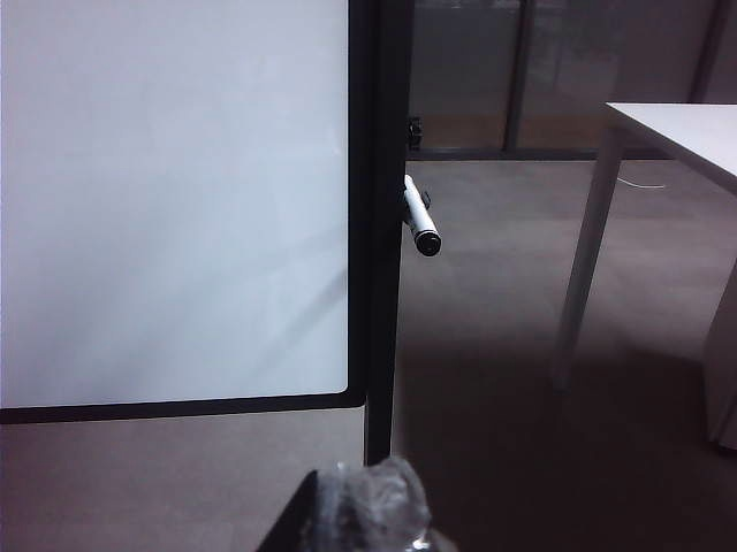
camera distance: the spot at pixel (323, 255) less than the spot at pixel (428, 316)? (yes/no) yes
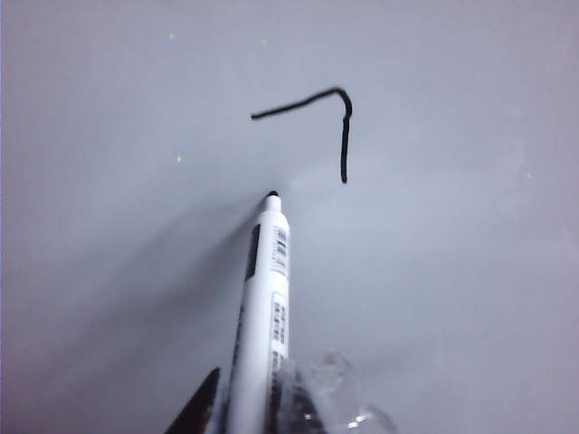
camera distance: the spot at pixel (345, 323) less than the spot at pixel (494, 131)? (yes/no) no
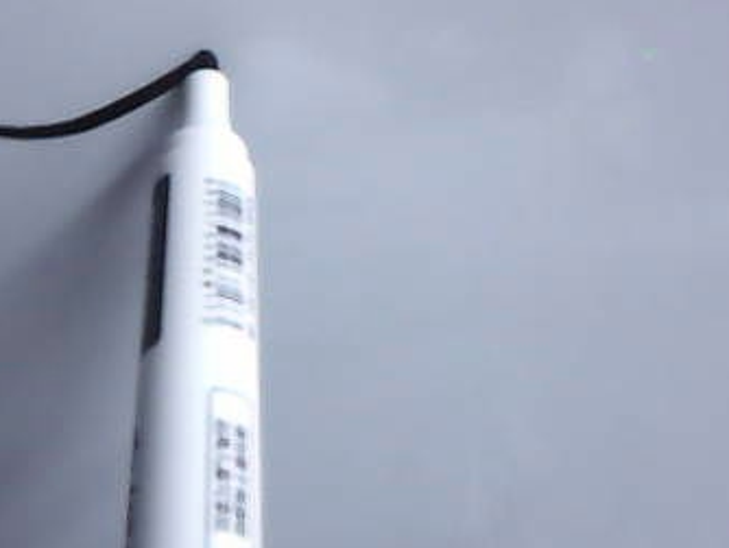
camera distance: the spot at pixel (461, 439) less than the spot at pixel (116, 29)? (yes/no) no
